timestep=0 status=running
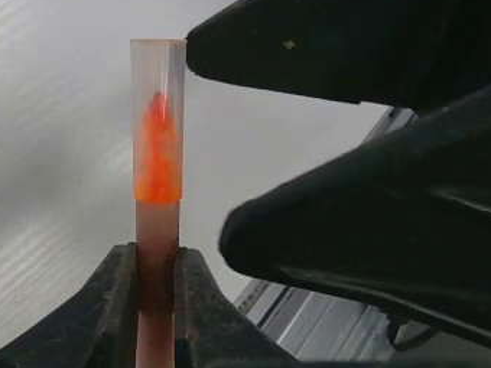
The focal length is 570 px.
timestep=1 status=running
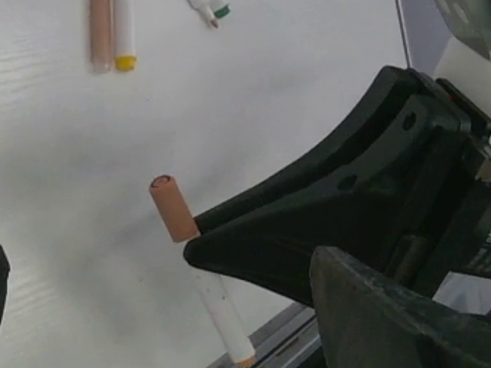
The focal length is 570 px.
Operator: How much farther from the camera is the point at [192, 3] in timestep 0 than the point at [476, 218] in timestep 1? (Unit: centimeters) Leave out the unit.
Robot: 9.4
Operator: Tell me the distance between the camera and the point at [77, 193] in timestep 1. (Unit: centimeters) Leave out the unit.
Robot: 30.6
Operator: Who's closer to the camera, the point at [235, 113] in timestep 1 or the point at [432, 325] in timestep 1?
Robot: point at [432, 325] in timestep 1
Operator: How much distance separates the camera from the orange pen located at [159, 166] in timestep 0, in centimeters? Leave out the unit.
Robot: 13.3
